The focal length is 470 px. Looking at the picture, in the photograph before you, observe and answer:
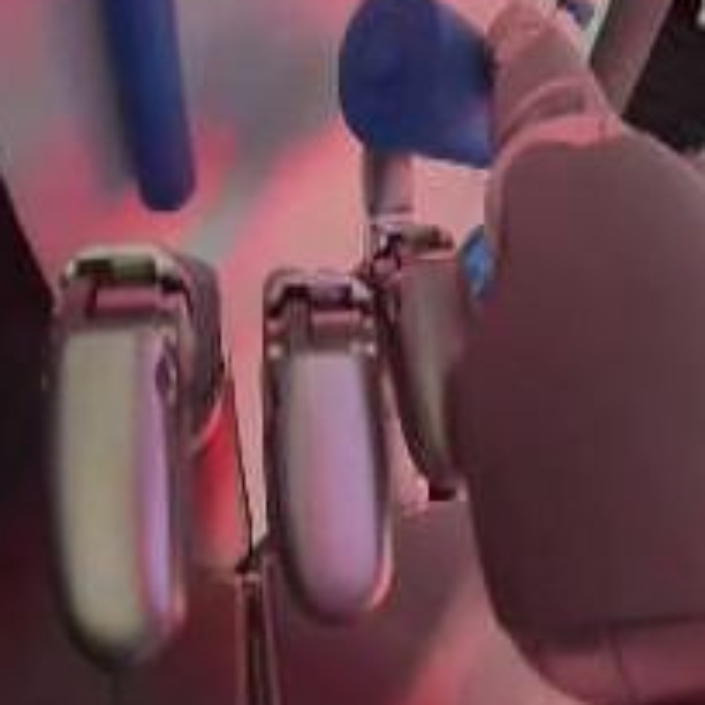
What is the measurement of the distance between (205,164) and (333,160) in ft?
0.180

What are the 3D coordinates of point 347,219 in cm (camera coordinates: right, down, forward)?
(-0.3, -4.4, 19.3)

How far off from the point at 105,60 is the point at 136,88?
0.014 meters

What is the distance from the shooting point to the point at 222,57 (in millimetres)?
108

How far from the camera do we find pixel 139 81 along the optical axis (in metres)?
0.083

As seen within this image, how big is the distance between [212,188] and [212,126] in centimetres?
1.7

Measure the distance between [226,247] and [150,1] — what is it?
0.083 metres

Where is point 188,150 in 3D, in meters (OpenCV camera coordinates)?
(-0.038, -0.034, 0.100)

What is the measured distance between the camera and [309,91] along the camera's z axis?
13.6cm

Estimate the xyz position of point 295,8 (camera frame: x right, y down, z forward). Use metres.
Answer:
(-0.019, -0.072, 0.113)

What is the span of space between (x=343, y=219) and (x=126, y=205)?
96mm

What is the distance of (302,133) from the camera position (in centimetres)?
14.5

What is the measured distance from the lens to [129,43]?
3.02 inches

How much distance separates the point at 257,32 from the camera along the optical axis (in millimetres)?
110

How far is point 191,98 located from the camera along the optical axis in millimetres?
110

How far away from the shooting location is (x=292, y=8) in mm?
112

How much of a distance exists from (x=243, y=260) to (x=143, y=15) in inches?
3.58

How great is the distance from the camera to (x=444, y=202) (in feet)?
0.854
